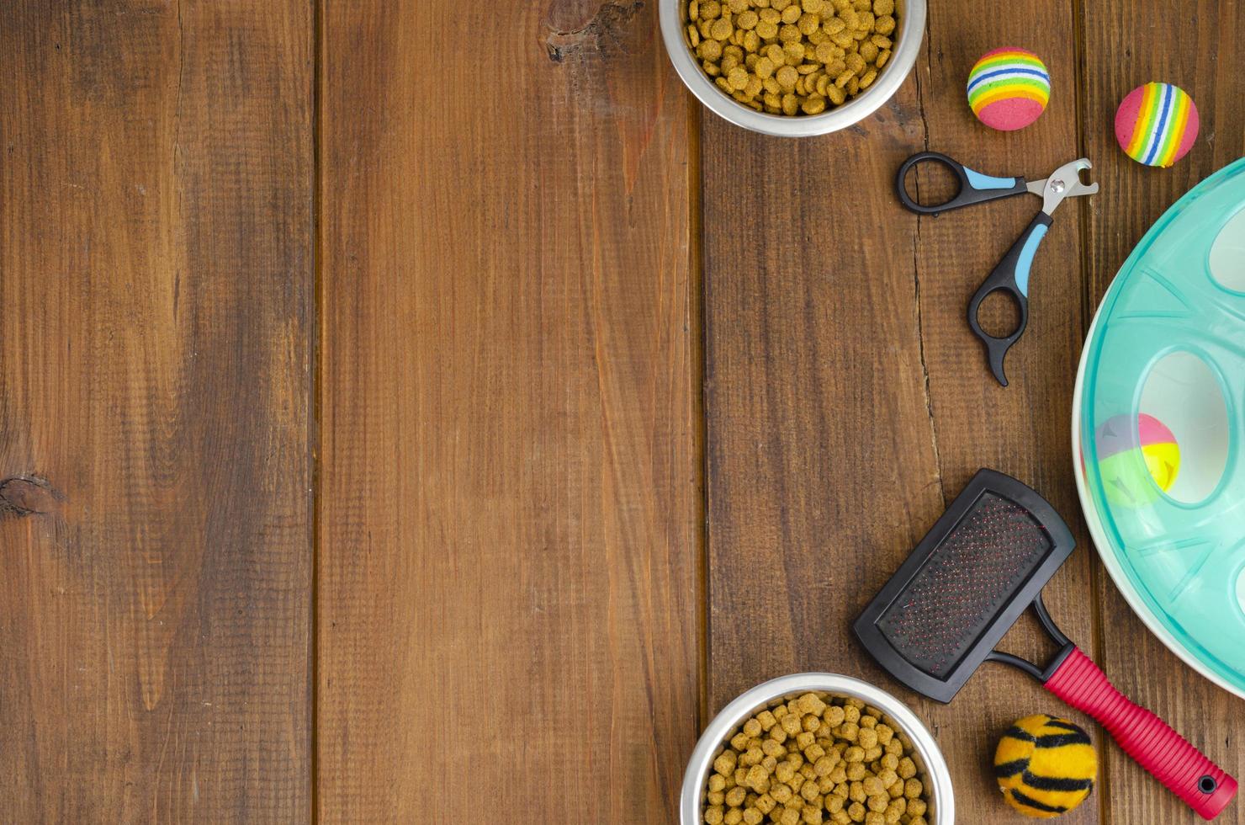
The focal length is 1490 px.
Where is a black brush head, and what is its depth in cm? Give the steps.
Pixel: (964, 585)
Opposite edges: (892, 672), (1039, 495)
Apparent size = √((1039 − 892)² + (672 − 495)²) = 230 px
True size ≈ 9.8 cm
Depth = focal length × true size ÷ apparent size = 1490 × 9.8 ÷ 230 = 63.5 cm
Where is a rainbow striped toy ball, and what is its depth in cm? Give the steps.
Pixel: (1009, 88)
Opposite edges: (977, 117), (1041, 59)
Apparent size = √((1041 − 977)² + (117 − 59)²) = 86 px
True size ≈ 3.7 cm
Depth = focal length × true size ÷ apparent size = 1490 × 3.7 ÷ 86 = 64.1 cm
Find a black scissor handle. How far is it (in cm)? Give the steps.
Pixel: (1012, 287)
Opposite edges: (990, 370), (1039, 212)
Apparent size = √((1039 − 990)² + (370 − 212)²) = 165 px
True size ≈ 7.2 cm
Depth = focal length × true size ÷ apparent size = 1490 × 7.2 ÷ 165 = 65.0 cm
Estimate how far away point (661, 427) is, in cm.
66.4
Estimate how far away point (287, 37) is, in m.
0.677
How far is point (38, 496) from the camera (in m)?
0.666
